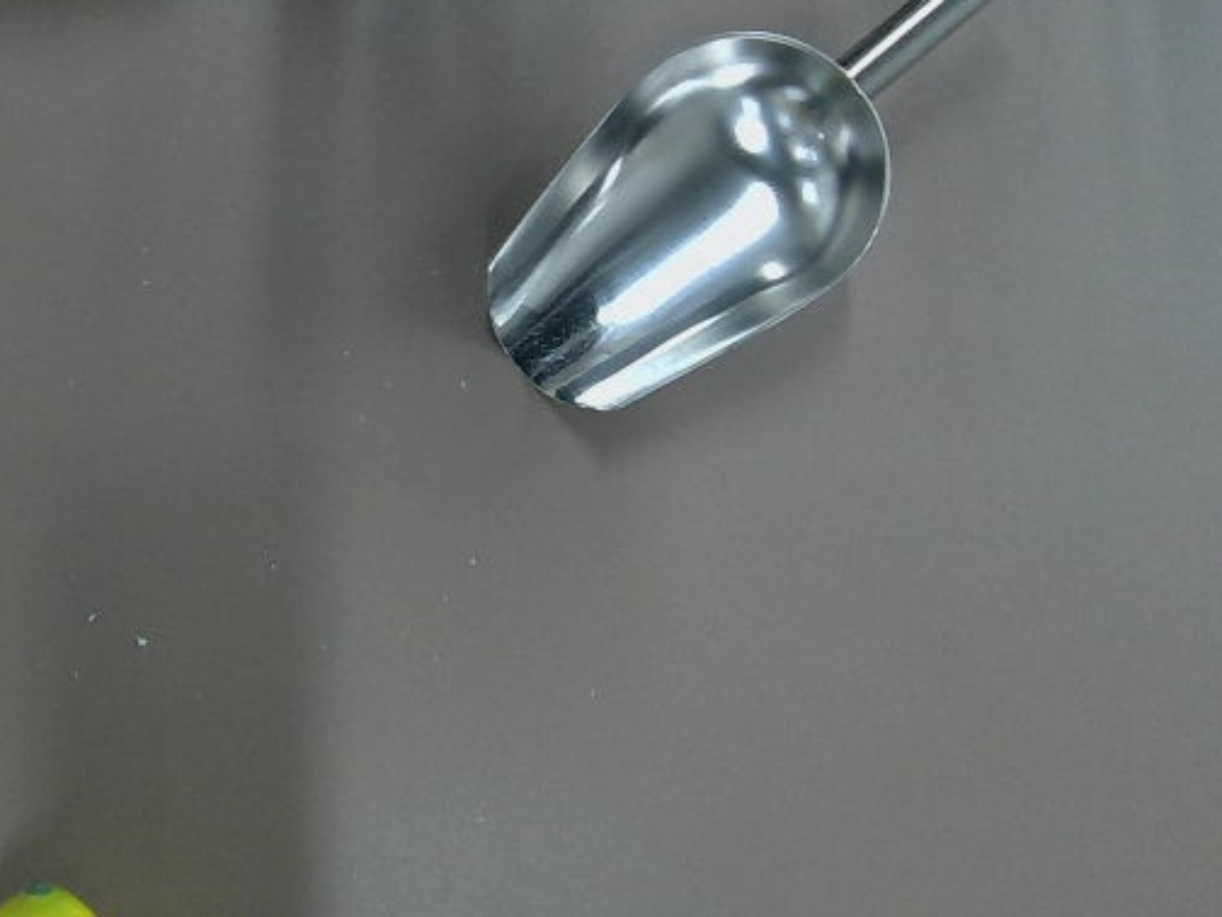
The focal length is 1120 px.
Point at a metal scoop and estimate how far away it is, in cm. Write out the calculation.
Pixel: (723, 195)
Opposite edges: (730, 34), (857, 258)
Apparent size = sqrt((857 - 730)^2 + (258 - 34)^2) = 257 px
Physical size: about 8.8 cm
Distance = focal length * physical size / apparent size = 1120 * 8.8 / 257 = 38.4 cm
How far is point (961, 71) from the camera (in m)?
0.43
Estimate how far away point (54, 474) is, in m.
0.40
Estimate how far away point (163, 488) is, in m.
0.40
